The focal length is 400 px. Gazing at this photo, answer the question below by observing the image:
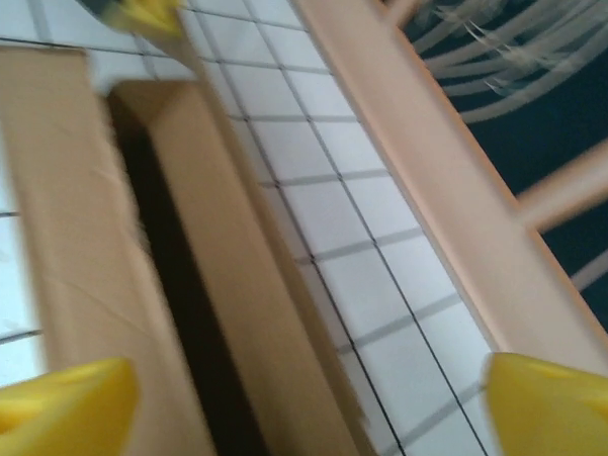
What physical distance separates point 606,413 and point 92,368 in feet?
0.319

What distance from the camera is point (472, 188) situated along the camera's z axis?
0.534 m

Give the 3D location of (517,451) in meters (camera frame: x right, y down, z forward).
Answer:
(0.043, 0.045, 0.079)

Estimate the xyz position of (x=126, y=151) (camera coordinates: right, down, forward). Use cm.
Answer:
(-13.5, -5.9, 30.3)

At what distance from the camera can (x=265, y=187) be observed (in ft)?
1.499

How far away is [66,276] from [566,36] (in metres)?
0.516

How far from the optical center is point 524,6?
45.5 centimetres

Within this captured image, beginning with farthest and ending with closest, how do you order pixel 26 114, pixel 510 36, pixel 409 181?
pixel 409 181, pixel 510 36, pixel 26 114

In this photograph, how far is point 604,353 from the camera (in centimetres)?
44.2

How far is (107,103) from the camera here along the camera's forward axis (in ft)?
0.849

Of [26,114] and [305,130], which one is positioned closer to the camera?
[26,114]

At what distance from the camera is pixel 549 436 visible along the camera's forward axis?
6.9cm

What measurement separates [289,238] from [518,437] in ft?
1.192

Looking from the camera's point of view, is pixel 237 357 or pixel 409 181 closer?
pixel 237 357

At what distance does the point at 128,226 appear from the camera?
0.611ft

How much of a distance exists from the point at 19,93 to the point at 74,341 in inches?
5.03

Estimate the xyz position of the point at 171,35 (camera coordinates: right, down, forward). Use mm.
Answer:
(-81, -118, 243)

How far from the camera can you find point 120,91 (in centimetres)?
25.5

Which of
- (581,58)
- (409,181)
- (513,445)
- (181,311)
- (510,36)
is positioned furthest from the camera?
(409,181)

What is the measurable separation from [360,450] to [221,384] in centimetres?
10.8

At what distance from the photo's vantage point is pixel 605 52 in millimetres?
405

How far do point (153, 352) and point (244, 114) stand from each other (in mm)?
391

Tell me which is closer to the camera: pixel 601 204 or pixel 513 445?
pixel 513 445
